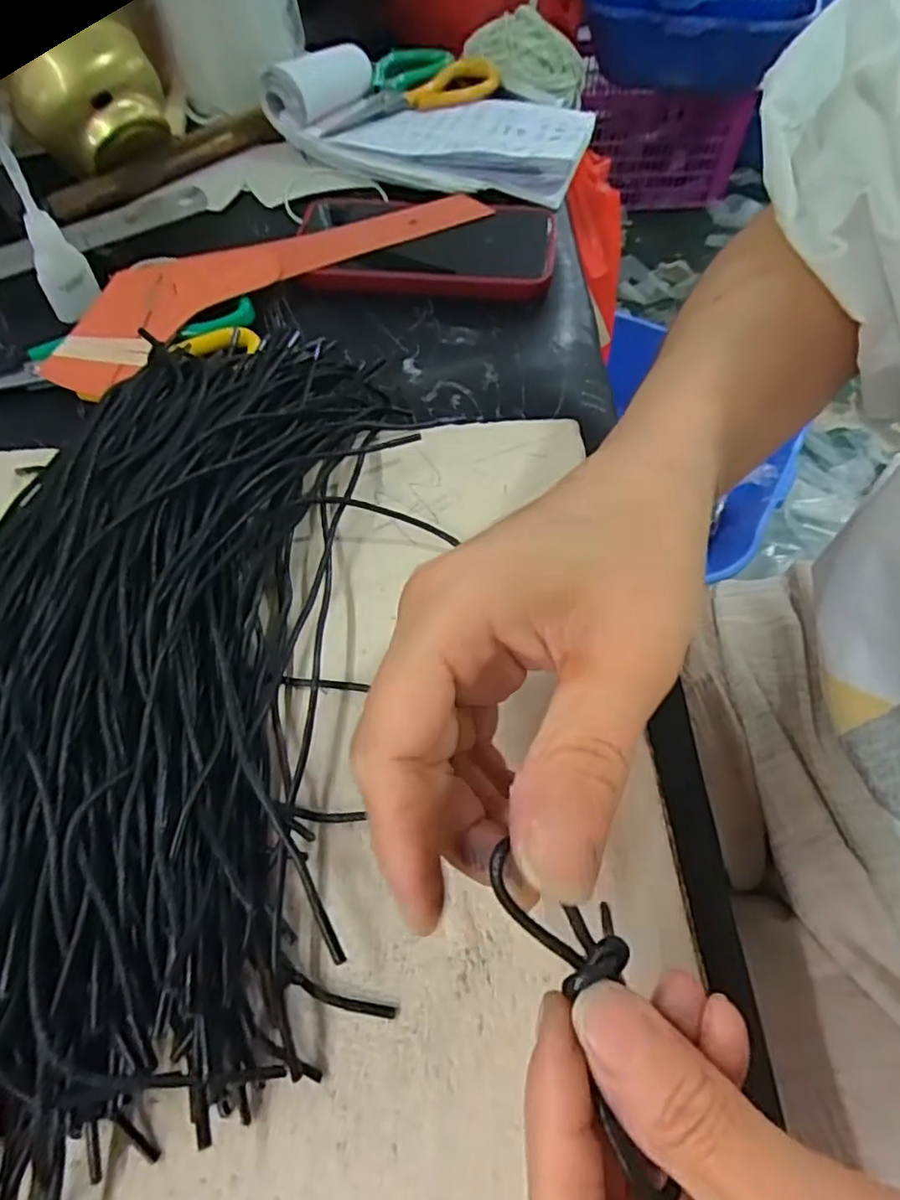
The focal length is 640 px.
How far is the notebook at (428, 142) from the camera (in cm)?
46.9
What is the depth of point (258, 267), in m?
0.39
